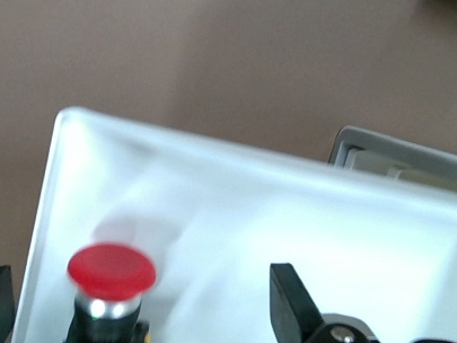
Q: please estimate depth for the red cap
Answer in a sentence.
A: The image puts the red cap at a depth of 238 millimetres.
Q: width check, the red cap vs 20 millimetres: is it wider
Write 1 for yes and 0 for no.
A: 1
